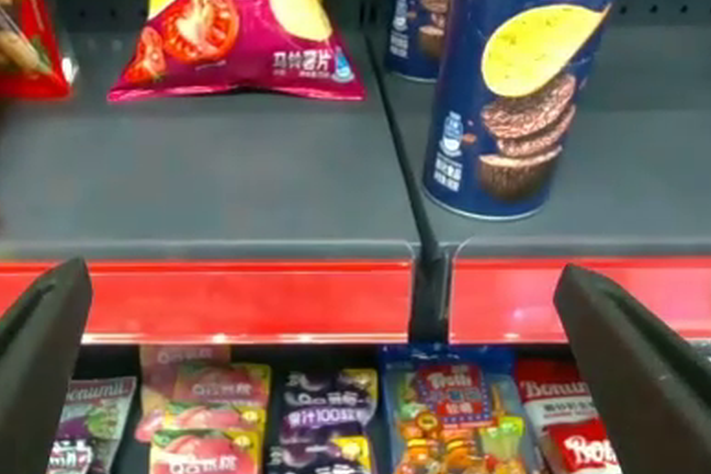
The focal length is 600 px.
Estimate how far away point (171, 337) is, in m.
0.287
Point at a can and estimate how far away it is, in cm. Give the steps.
Position in the image: (530, 13)
Edge pixels: (439, 76), (575, 98)
Size in the image = sqrt((575 - 439)^2 + (98 - 76)^2) = 138 px
Actual size ≈ 5.8 cm
Distance = focal length * actual size / size in the image = 600 * 5.8 / 138 = 25.2 cm
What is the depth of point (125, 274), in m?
0.277
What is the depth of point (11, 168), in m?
0.341
